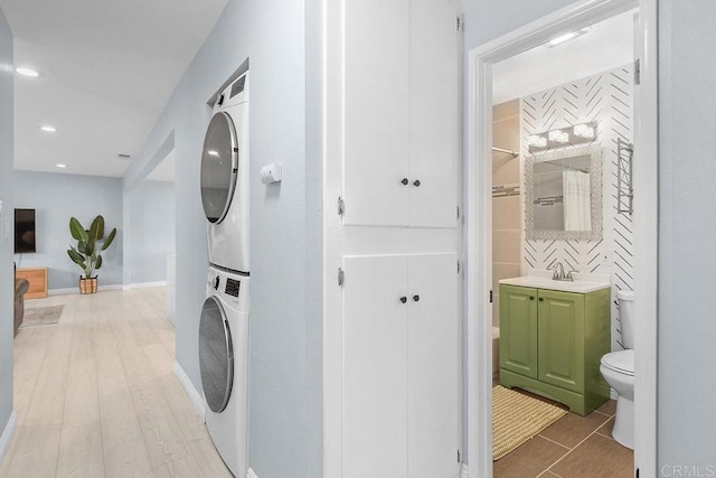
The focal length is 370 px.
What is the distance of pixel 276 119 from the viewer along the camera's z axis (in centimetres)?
153

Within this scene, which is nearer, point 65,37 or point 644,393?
point 644,393

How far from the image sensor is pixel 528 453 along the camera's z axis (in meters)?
2.06

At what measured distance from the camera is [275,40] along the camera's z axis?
152 centimetres

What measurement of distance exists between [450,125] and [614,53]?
5.88 feet

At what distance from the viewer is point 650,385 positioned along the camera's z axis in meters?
1.16

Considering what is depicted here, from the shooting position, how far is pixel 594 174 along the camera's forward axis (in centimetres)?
291

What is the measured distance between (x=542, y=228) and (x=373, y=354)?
94.6 inches

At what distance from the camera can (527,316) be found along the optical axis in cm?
281

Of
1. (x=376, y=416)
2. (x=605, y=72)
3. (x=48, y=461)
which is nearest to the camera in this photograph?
(x=376, y=416)

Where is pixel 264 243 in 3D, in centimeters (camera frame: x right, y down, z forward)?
(-41, 2, 163)

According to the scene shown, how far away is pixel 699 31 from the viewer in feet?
3.53

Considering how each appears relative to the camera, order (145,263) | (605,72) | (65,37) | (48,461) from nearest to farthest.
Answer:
1. (48,461)
2. (65,37)
3. (605,72)
4. (145,263)

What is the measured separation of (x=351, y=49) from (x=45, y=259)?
29.3ft

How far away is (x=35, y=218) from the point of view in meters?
7.38

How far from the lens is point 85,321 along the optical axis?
515 cm

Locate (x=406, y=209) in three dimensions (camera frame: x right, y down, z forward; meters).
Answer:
(0.20, -0.12, 1.54)

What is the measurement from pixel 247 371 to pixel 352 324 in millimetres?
718

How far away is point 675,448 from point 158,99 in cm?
411

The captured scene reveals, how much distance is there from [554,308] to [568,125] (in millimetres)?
1516

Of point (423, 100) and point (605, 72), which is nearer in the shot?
point (423, 100)

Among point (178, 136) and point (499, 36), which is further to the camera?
point (178, 136)

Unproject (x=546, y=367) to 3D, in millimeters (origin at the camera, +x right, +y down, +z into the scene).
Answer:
(1364, 931, 2701)
